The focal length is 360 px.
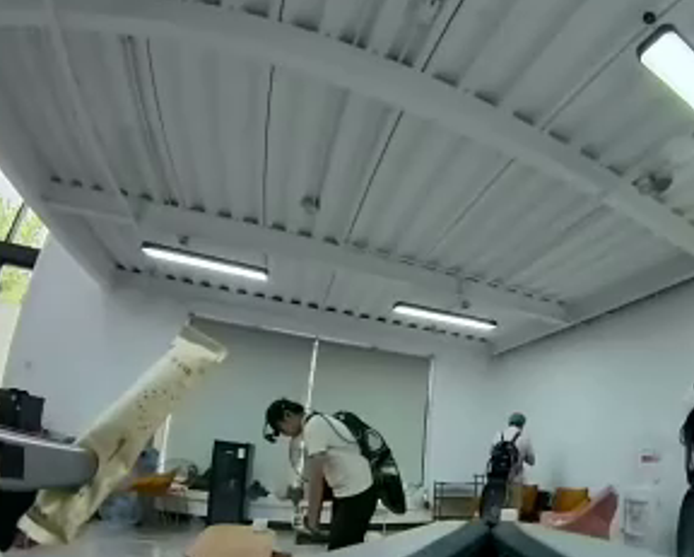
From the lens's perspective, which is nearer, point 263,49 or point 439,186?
point 263,49

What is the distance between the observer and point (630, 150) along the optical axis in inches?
67.56

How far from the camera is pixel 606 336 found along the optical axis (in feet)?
10.609

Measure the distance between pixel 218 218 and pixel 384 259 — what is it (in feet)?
4.993

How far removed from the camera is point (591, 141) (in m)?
1.780

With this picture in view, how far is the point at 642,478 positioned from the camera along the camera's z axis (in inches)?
78.55

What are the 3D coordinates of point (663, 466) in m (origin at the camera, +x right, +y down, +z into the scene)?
(2.520, 1.550, 1.965)

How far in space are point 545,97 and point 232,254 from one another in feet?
11.083

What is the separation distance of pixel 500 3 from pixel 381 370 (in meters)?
4.697

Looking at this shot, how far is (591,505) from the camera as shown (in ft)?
6.149

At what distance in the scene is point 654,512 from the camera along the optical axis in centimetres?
176.0

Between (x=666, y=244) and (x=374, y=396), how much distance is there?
4.190 metres

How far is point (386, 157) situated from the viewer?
240.4 centimetres

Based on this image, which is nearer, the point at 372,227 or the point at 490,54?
the point at 490,54

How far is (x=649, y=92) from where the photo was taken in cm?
136.9

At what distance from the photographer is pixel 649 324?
2702mm

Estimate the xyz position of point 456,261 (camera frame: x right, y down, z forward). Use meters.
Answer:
(1.009, -0.178, 3.388)

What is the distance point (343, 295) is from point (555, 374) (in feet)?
9.328

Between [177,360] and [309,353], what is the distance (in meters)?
4.996

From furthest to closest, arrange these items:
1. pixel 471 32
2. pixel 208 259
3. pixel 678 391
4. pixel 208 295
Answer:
pixel 208 295 → pixel 208 259 → pixel 678 391 → pixel 471 32

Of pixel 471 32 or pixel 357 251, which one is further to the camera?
pixel 357 251

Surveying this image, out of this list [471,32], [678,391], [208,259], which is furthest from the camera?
[208,259]

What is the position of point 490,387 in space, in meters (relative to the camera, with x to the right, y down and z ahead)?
(2.129, 1.663, 5.150)
